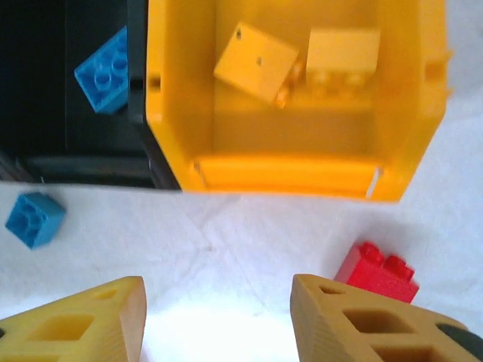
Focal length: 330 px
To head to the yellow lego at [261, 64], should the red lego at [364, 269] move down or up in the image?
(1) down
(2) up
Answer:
(2) up
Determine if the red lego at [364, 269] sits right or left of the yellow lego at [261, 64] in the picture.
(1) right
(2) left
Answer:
(1) right
